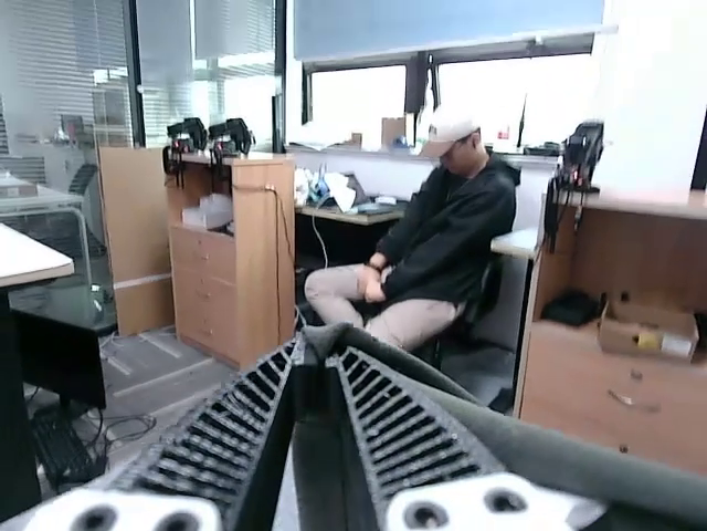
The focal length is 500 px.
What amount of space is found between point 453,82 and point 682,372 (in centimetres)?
180.4

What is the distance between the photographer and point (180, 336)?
246.7 cm

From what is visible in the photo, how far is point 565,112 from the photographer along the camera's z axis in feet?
6.979

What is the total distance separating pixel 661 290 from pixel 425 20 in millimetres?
1730

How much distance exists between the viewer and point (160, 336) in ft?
8.313

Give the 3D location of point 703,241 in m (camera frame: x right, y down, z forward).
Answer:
(0.846, -0.041, 1.172)

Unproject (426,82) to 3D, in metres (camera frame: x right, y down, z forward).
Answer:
(0.437, -0.885, 2.524)

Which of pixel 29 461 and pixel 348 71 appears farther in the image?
pixel 348 71

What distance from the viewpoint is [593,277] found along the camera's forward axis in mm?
1352

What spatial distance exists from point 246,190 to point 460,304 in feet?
3.036

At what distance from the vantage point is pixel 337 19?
9.154 ft

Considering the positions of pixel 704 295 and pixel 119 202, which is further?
pixel 119 202

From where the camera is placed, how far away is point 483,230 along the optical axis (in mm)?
1619

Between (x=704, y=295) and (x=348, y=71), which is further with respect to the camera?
(x=348, y=71)

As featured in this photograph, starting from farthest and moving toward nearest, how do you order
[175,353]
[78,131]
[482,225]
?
[78,131]
[175,353]
[482,225]

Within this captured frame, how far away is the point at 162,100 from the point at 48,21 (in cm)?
67.3

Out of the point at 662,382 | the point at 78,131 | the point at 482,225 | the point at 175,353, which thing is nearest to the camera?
the point at 662,382

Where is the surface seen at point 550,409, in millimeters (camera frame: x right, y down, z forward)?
(534, 380, 1277)

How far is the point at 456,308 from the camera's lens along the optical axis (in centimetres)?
167.3

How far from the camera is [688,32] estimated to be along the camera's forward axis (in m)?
1.701

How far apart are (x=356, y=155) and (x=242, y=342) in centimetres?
120.7

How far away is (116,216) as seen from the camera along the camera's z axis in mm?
2399

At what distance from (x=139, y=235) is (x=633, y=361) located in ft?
7.046
